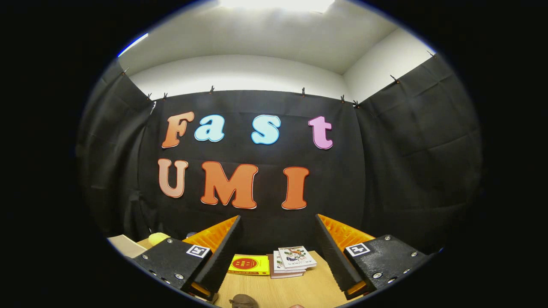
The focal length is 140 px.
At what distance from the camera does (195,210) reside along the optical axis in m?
0.76

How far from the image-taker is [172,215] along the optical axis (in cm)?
73.8

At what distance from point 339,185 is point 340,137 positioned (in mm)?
419

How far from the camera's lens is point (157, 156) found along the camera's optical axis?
81.9cm

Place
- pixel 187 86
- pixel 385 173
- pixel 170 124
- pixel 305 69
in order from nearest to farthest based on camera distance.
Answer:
pixel 385 173 < pixel 170 124 < pixel 187 86 < pixel 305 69

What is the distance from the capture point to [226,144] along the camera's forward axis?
0.90m

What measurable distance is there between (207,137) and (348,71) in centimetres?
206.3

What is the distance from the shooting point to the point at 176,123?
89.8 centimetres

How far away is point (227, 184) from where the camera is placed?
2.701 feet

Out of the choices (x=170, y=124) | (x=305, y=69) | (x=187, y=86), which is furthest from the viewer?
(x=305, y=69)

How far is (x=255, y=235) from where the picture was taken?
75.6 centimetres

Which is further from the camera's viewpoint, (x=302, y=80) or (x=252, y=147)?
(x=302, y=80)

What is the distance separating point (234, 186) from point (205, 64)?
2.04 metres

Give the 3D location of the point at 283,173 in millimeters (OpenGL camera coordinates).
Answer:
(31, -97, -877)

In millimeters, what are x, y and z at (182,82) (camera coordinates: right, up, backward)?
(-1250, 1154, -1227)

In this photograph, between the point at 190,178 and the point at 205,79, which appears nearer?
the point at 190,178

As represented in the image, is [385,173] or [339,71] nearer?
[385,173]

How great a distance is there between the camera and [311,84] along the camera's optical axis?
146.2 cm

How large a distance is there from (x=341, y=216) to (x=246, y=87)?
1.62m

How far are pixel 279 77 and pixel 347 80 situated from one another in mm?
995

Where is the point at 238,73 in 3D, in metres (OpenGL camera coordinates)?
(-0.492, 1.200, -1.357)

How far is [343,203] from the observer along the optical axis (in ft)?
2.82

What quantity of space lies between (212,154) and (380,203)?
48.01 inches
